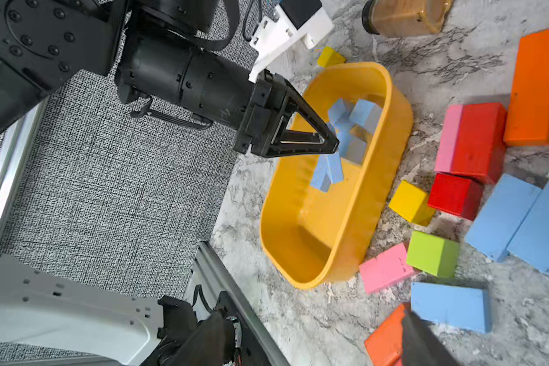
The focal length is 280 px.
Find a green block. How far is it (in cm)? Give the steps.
Pixel: (434, 252)
Edges: (428, 272), (438, 237)
Size in the image = sqrt((438 - 428)**2 + (272 - 237)**2) = 36 px
Physical size ~ 3.0 cm
Distance from the camera = focal length * physical size / size in the image = 280 * 3.0 / 36 = 23.3 cm
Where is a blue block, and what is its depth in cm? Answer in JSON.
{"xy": [505, 209], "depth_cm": 21.9}
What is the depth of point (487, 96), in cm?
26.8
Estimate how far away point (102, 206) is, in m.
0.64
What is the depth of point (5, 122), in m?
0.21
